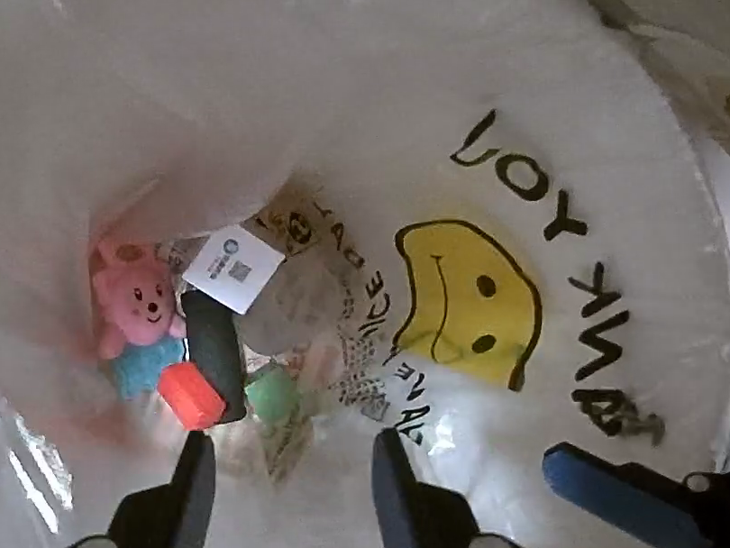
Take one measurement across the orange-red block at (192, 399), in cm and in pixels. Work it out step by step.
Physical size ≈ 4.5 cm
Edge pixels: (167, 367), (213, 426)
Size in pixels = sqrt((213 - 167)^2 + (426 - 367)^2) = 75 px
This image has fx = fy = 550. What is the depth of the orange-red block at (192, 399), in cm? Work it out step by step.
Distance = focal length * physical size / size in pixels = 550 * 4.5 / 75 = 33.0 cm
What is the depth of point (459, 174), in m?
0.189
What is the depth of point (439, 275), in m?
0.251
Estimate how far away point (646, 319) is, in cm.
15.8
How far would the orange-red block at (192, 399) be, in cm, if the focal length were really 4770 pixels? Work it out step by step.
Distance = focal length * physical size / size in pixels = 4770 * 4.5 / 75 = 286.2 cm
